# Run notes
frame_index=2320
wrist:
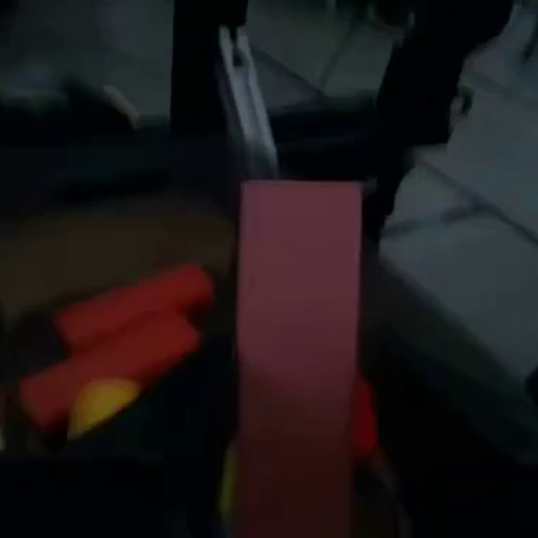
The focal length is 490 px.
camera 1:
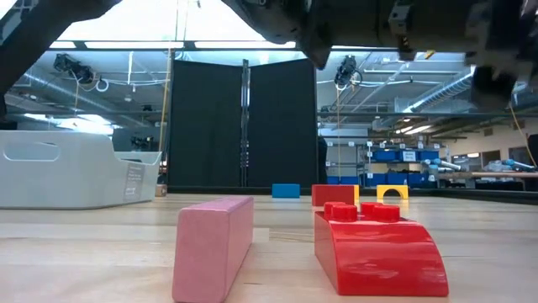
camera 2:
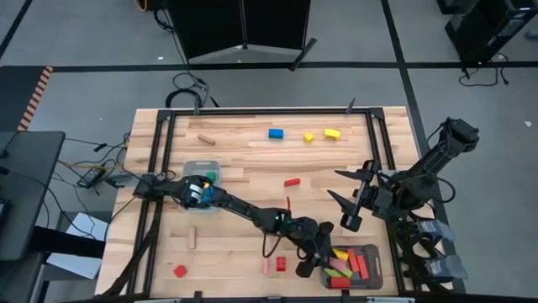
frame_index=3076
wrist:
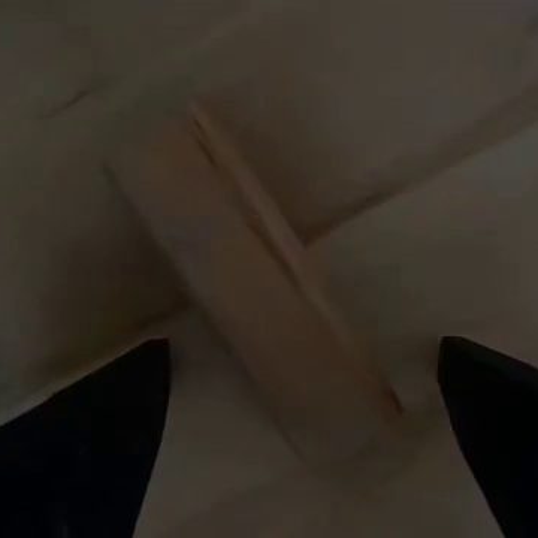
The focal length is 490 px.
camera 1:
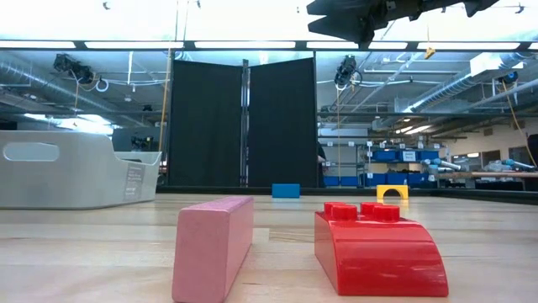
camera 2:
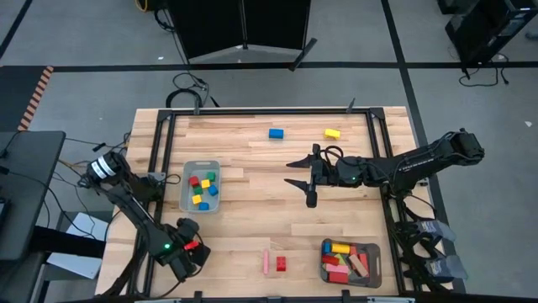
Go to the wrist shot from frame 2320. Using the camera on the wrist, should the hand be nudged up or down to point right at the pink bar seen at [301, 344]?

Up, in its own frame.

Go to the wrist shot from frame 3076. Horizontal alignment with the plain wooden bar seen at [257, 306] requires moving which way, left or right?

Left for the plain wooden bar seen at [257, 306].

